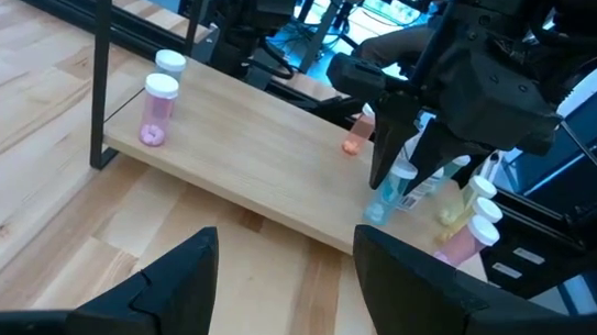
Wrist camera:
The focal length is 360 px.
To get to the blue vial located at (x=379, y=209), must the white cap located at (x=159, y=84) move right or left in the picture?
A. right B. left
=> A. right
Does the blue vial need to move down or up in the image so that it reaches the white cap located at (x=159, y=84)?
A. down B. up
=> B. up
